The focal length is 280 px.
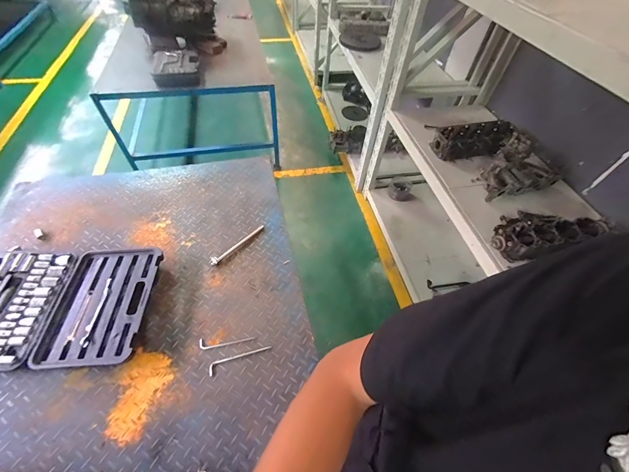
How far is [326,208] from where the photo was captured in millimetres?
2169

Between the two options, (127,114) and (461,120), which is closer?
(461,120)

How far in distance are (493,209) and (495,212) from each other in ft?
0.05

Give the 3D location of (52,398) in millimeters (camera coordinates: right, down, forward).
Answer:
(-740, 459, 802)

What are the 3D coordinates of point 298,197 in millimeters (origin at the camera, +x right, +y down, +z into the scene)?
(-120, -299, 2194)

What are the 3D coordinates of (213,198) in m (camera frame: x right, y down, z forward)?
(-0.445, -0.167, 1.250)

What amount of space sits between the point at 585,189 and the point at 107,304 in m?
1.92

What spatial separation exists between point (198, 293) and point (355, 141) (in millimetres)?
1853

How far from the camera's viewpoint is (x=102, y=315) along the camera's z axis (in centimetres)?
90.1

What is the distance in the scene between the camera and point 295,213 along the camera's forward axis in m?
2.09

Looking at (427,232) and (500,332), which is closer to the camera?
(500,332)

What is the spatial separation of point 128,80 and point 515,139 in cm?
230.3

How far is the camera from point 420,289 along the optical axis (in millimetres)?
1641

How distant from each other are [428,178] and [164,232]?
1.18 metres

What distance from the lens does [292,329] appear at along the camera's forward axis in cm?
91.2

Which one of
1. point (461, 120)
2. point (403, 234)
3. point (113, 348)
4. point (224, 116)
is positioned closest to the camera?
point (113, 348)

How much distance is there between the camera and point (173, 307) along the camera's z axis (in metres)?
0.95

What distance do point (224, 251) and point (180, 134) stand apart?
1972 millimetres

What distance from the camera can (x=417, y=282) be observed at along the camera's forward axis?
166.7 cm

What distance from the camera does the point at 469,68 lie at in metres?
1.64

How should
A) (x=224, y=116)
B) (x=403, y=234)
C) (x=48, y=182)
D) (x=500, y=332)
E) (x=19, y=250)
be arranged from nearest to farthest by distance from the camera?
(x=500, y=332)
(x=19, y=250)
(x=48, y=182)
(x=403, y=234)
(x=224, y=116)

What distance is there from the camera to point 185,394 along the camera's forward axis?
2.659 ft

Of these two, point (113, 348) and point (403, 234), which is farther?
point (403, 234)
